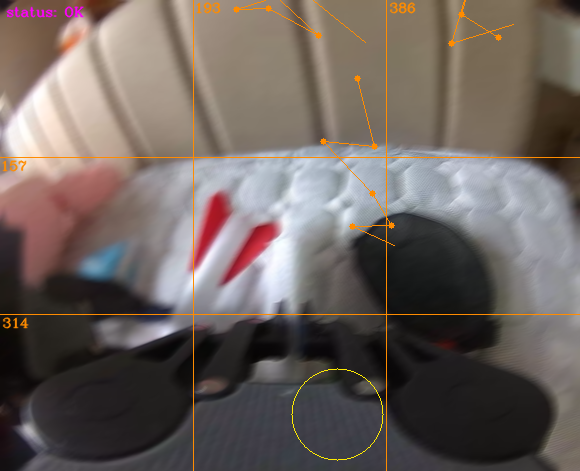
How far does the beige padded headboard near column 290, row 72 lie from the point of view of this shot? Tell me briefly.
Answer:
Its depth is about 31.7 centimetres.
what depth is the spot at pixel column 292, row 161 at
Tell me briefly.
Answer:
Around 36.0 centimetres.
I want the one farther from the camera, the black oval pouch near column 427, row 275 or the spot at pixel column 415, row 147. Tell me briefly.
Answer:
The spot at pixel column 415, row 147 sits farther back.
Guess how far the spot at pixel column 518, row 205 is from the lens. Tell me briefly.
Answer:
Looks like 25.5 centimetres.
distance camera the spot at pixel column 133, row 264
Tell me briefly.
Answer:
Roughly 29.4 centimetres.
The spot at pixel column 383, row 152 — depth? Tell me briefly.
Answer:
34.4 centimetres, roughly.
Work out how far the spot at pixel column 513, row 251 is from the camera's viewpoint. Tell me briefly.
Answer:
Estimated at 22.1 centimetres.
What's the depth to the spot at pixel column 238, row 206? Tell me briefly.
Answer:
Roughly 32.4 centimetres from the viewpoint.
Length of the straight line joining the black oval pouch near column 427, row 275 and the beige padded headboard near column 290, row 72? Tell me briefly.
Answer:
About 31.2 centimetres apart.
